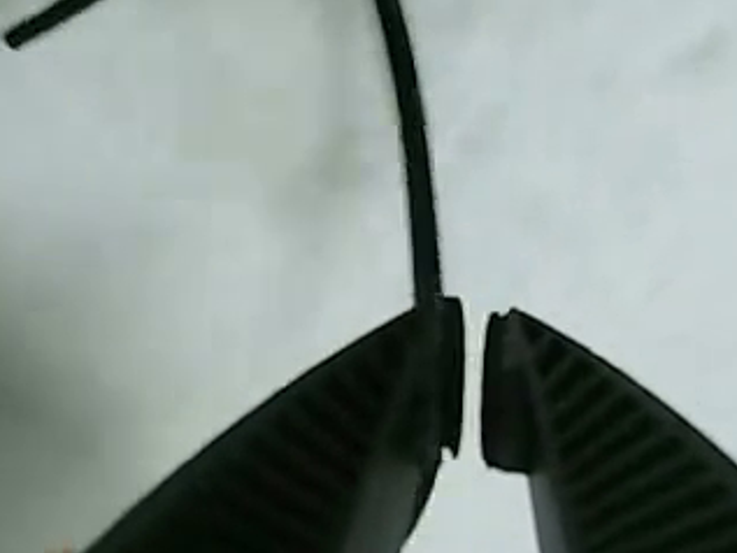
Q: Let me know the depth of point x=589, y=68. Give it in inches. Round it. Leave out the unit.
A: 7
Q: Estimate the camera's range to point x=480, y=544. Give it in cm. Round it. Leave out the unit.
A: 21
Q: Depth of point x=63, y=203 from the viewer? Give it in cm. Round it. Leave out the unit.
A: 19
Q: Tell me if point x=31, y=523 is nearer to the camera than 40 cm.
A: Yes
